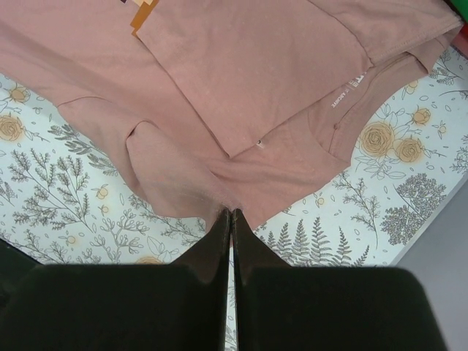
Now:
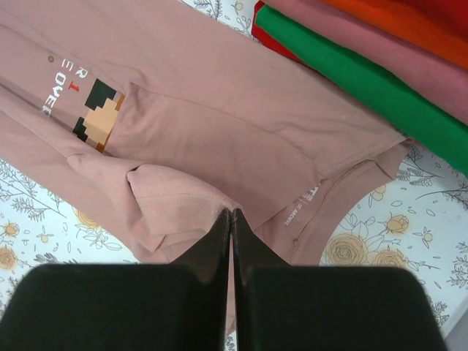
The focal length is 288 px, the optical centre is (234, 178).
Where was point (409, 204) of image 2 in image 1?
[433, 99]
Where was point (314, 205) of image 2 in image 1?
[359, 91]
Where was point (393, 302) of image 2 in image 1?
on the gripper
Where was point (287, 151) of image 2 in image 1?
[340, 38]
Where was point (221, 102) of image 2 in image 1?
out of view
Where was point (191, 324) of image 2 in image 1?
on the gripper
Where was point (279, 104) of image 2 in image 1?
out of view
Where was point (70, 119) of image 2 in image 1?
out of view
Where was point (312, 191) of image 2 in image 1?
[358, 79]
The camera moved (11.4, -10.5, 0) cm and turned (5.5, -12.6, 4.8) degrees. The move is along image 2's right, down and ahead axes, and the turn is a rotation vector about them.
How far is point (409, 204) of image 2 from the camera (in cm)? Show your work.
Same point in image 1: (433, 99)
Lens distortion: small
Corrected for the turn = (433, 99) rotated by (-5.5, 12.6, -4.8) degrees = (529, 93)
Shift in x = 529 - 409 = 120 px
Pixels from centre = 529 - 234 = 295 px
Depth = (focal length · move right - pixels from centre · move ahead) / shift = (288 · 11.4 - 295 · 0) / 120 = (3283.2 - 0) / 120 = 3283.2 / 120 = 27.4 cm
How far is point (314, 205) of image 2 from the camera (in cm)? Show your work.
Same point in image 1: (359, 91)
Lens distortion: small
Corrected for the turn = (359, 91) rotated by (-5.5, 12.6, -4.8) degrees = (431, 98)
Shift in x = 431 - 314 = 117 px
Pixels from centre = 431 - 234 = 197 px
Depth = (focal length · move right - pixels from centre · move ahead) / shift = (288 · 11.4 - 197 · 0) / 117 = (3283.2 - 0) / 117 = 3283.2 / 117 = 28.1 cm
